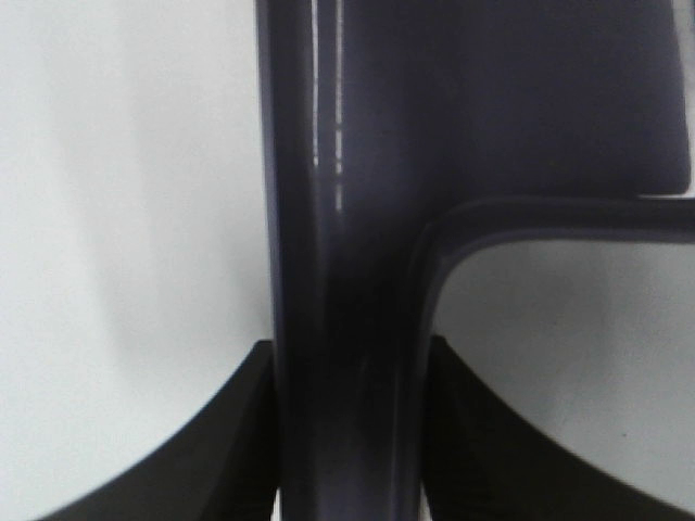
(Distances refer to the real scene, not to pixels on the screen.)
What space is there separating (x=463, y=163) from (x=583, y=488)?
0.251ft

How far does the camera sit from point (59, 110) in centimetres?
13.4

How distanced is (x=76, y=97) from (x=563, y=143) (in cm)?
11.7

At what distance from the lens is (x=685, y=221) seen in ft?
0.403

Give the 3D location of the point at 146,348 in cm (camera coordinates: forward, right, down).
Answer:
(15.1, -5.6, 3.1)

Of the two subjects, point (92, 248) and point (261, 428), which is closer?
point (261, 428)

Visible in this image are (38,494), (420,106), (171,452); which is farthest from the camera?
(38,494)

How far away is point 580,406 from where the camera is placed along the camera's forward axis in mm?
134

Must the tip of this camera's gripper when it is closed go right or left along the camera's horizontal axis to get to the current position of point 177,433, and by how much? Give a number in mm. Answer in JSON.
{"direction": "left", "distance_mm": 25}

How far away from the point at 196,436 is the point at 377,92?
8.1 centimetres

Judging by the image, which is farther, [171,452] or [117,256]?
[117,256]

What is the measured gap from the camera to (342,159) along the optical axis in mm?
127

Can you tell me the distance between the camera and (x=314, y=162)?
0.128m

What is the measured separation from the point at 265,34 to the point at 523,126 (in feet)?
0.204

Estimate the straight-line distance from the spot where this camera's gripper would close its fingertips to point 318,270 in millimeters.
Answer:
27

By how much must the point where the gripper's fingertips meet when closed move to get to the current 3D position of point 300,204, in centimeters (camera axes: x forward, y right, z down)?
(1.0, -1.1, -4.0)

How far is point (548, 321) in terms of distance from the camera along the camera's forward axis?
134 mm

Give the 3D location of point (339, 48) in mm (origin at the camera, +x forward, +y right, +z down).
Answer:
(121, -1, -42)

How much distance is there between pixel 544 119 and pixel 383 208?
4.2 cm

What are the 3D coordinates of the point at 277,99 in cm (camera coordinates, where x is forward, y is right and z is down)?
(12.5, -1.6, -3.2)

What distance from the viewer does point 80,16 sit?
0.127 meters

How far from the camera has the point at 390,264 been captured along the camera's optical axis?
132 millimetres

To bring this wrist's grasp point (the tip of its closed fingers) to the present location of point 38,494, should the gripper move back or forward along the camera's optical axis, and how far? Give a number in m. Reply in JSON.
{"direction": "forward", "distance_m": 0.051}

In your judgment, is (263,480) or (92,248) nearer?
(263,480)

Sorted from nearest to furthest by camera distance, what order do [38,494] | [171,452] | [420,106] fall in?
[171,452]
[420,106]
[38,494]

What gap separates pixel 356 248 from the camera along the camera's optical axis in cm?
13.1

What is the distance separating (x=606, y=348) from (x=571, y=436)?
2.5 cm
